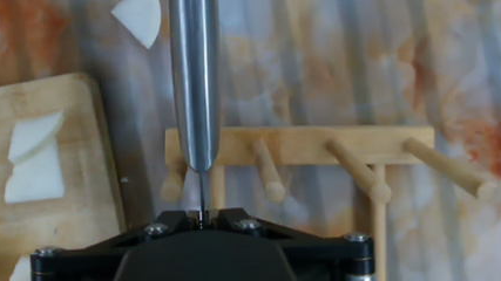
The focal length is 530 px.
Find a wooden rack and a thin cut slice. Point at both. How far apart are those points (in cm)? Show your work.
Wooden rack: at (347, 142), depth ≈ 31.3 cm
Thin cut slice: at (34, 130), depth ≈ 30.4 cm
Gap across the image ≈ 18.2 cm
Depth gap = 31.3 − 30.4 = 0.9 cm
Distance = √(gap across the image² + depth gap²) = √(18.2² + 0.9²) = 18.2 cm
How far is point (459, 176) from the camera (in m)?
0.25
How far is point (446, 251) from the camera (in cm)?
32.8
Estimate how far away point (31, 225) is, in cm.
31.4
